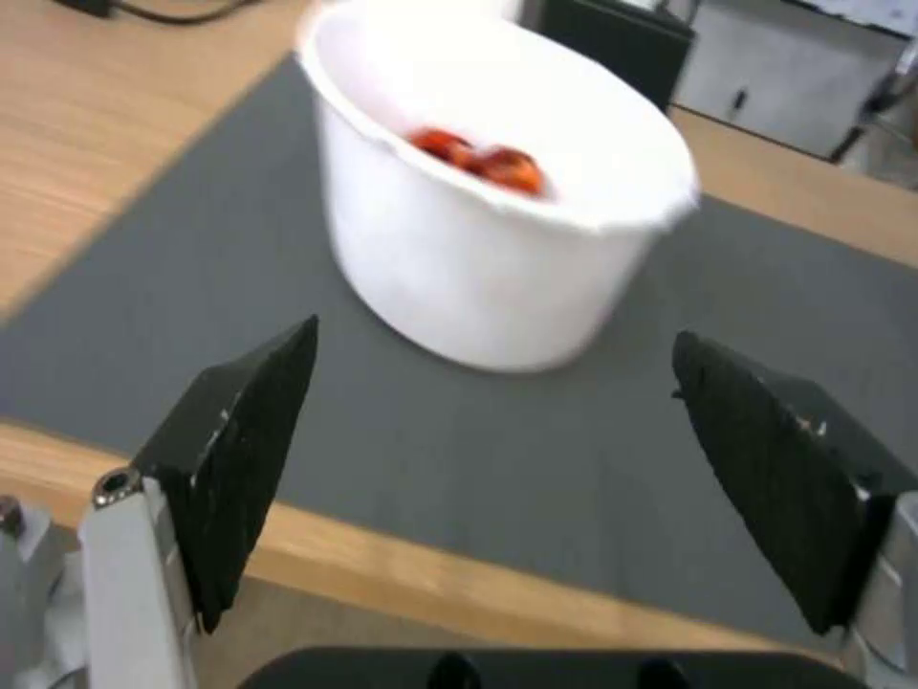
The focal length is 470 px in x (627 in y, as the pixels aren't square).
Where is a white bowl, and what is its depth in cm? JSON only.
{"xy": [502, 280], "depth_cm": 21.3}
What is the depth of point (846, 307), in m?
0.42
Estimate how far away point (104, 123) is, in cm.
32.0
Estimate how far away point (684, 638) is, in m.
0.20
